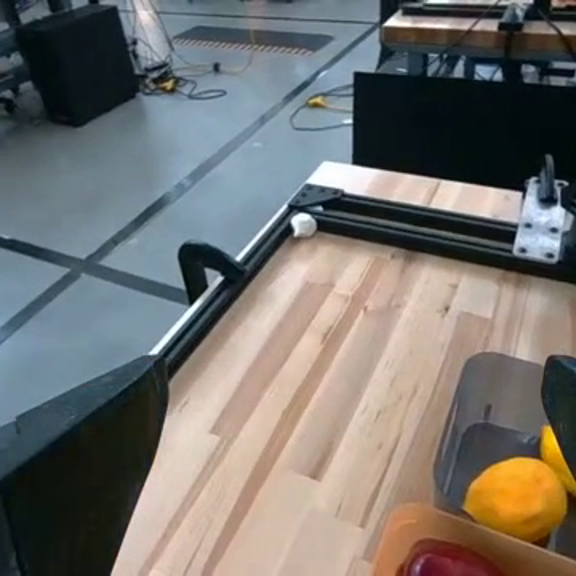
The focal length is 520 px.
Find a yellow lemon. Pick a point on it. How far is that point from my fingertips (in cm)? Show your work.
Where the fingertips would meet: at (361, 383), depth: about 11.0 cm
Yellow lemon: at (514, 503), depth: about 34.9 cm
Ahead = object depth - fingertip depth = 34.9 - 11.0 = 23.9 cm
Right of the fingertips: about 12.6 cm
Down from the fingertips: about 12.4 cm
Total distance = sqrt(ahead^2 + right^2 + down^2) = sqrt(23.9^2 + 12.6^2 + 12.4^2) = 29.7 cm
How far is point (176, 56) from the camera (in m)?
4.238
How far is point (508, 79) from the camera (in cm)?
145.3
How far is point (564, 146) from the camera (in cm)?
141.6
